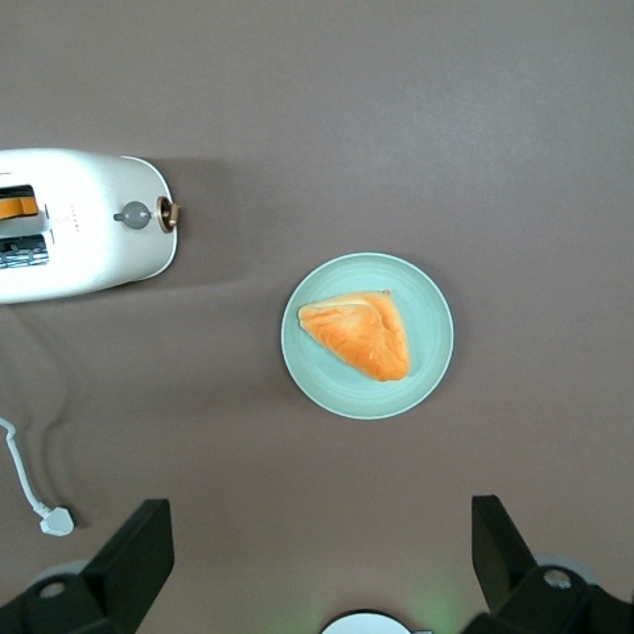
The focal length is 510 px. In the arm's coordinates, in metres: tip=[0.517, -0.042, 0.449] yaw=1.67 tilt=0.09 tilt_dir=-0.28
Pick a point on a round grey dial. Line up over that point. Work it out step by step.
Round grey dial: at (131, 215)
Going straight down, the gripper lands at: (364, 282)
Offset right in the picture ~ -0.200 m
Offset up in the picture ~ 0.083 m
Picture right, in the arm's axes = (cos(yaw), sin(yaw)) = (cos(1.67), sin(1.67)) = (-0.099, 0.995)
Picture up, in the arm's axes = (-sin(yaw), cos(yaw)) = (-0.995, -0.099)
Move = offset right * picture right + offset up * picture up = -0.200 * (-0.099, 0.995) + 0.083 * (-0.995, -0.099) = (-0.063, -0.207) m
Target = tip + move = (0.517, -0.042) + (-0.063, -0.207) = (0.454, -0.249) m
Length of the move = sqrt((-0.063)**2 + (-0.207)**2) = 0.216 m
Already lined up (within 0.02 m)? 0.216 >= 0.02, so no
